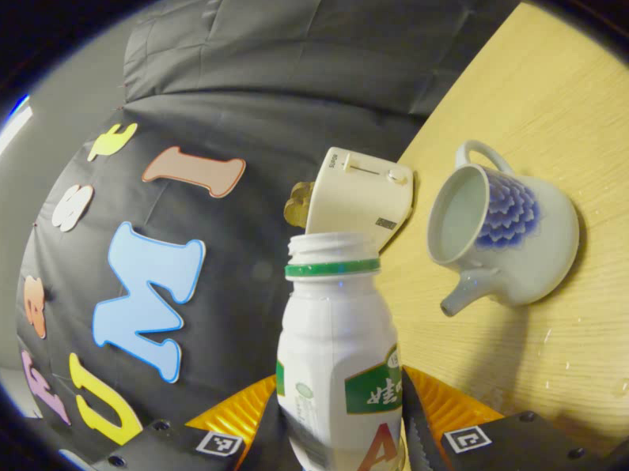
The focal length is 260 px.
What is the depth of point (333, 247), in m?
0.091
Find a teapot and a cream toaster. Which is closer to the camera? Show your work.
Teapot: pixel (504, 231), depth ≈ 9.6 cm
Cream toaster: pixel (358, 195), depth ≈ 38.2 cm
Depths: 9.6 < 38.2
Closer to the camera: teapot
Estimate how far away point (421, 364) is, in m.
0.242
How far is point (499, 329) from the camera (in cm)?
15.6
